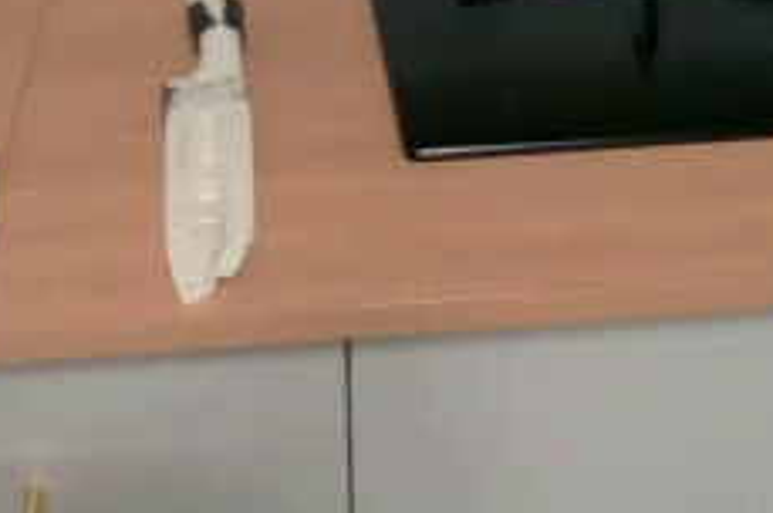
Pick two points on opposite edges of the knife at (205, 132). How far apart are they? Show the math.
True size ≈ 4.0 cm
Edge pixels: (167, 134), (248, 131)
Apparent size = √((248 - 167)² + (134 - 131)²) = 81 px
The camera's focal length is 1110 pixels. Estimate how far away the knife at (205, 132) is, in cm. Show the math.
Distance from the camera = focal length × true size / apparent size = 1110 × 4.0 / 81 = 54.8 cm
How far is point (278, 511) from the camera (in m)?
0.619
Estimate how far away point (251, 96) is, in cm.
59.2
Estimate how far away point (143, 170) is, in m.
0.543
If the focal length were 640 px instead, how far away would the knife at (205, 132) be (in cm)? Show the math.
Distance from the camera = focal length × true size / apparent size = 640 × 4.0 / 81 = 31.6 cm
